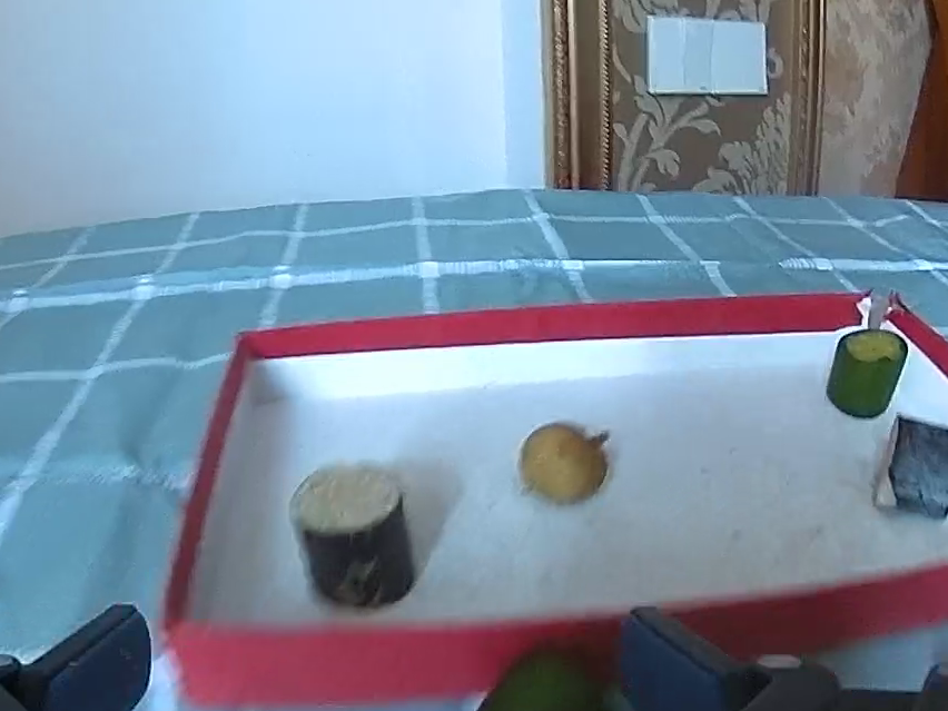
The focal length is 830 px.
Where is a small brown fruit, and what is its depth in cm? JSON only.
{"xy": [564, 466], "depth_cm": 28.2}
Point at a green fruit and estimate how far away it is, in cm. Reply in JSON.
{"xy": [546, 702], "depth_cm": 18.5}
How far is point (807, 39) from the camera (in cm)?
86.9
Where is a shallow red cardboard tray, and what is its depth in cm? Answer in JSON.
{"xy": [336, 657], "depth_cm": 20.7}
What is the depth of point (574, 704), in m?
0.185
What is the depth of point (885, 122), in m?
1.014
